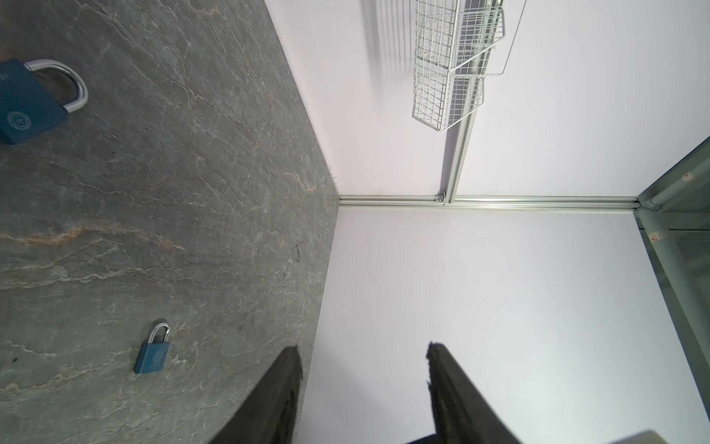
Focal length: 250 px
The segment joining the surface at column 285, row 266 and the surface at column 293, row 237 has a length of 7 centimeters.
In camera coordinates, the surface at column 101, row 111 has a depth of 21 centimeters.
The surface at column 625, row 127 has a depth from the camera of 59 centimeters.
The camera is separated from the surface at column 191, row 38 by 29 centimeters.
The difference in camera distance, the surface at column 351, row 244 minus the surface at column 528, row 133, is 23 centimeters.
The estimated depth of the surface at column 293, row 237 from the camera is 56 centimeters.
The straight-line distance between the surface at column 101, row 111 and the surface at column 351, row 244 is 69 centimeters.
